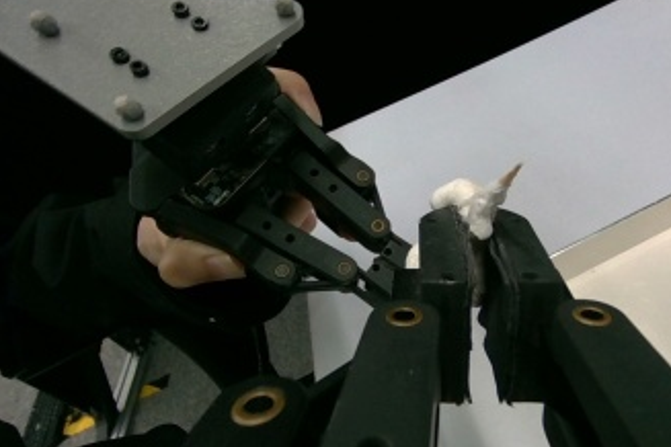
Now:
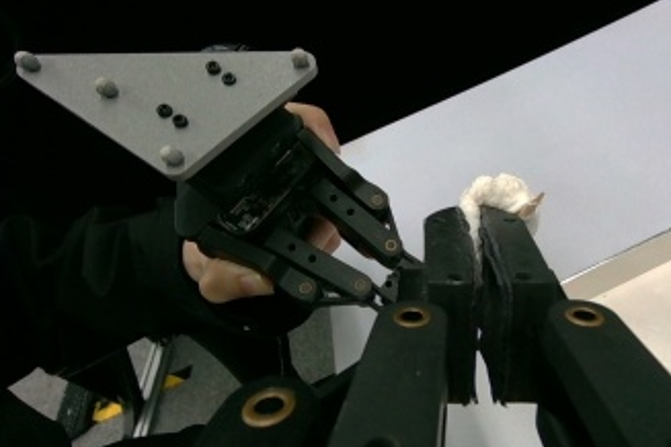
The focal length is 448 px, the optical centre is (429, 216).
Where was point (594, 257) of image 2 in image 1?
[580, 234]
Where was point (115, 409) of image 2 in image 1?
[88, 421]
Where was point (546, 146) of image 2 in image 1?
[530, 129]
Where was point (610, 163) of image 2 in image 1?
[595, 142]
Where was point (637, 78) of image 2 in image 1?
[620, 62]
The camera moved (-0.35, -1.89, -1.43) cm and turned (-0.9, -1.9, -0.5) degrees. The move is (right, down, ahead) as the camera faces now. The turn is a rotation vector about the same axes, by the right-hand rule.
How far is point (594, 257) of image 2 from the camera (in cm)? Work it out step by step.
Match in image 1: (580, 234)
Lens distortion: small
Without the rotation = (580, 234) rotated by (0.9, 1.9, 0.5) degrees = (597, 229)
Parallax in y = 229 - 257 = -28 px
Pixels from centre = 229 - 216 = 13 px
Depth = (focal length * move down - pixels from centre * move ahead) / parallax = (448 * (-1.89) - 13 * (-1.43)) / (-28) = (-846.72 - (-18.59)) / (-28) = -828.13 / (-28) = 29.6 cm
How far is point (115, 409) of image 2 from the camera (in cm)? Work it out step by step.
Match in image 1: (88, 421)
Lens distortion: small
Without the rotation = (88, 421) rotated by (0.9, 1.9, 0.5) degrees = (111, 405)
Parallax in x = 111 - 115 = -4 px, too small to triangulate
Depth by eye ≈ 153.3 cm
